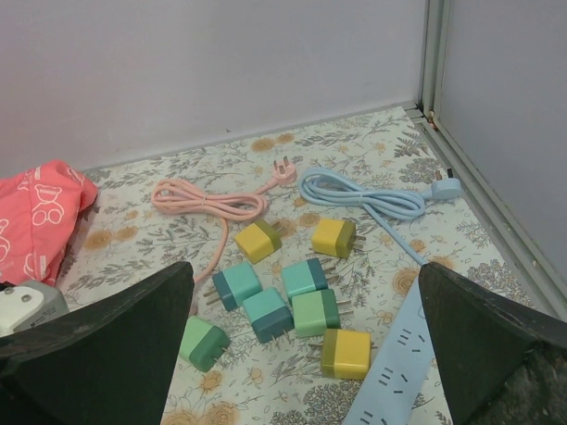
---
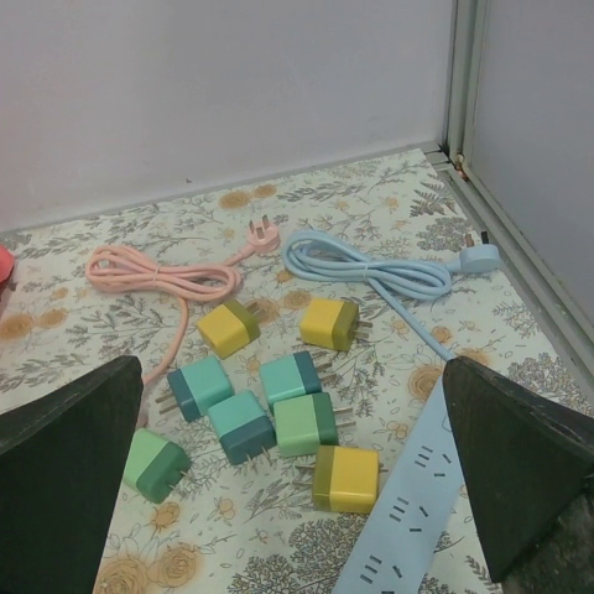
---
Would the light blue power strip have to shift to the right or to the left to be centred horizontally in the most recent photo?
Left.
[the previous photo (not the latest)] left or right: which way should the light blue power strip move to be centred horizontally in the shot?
Left.
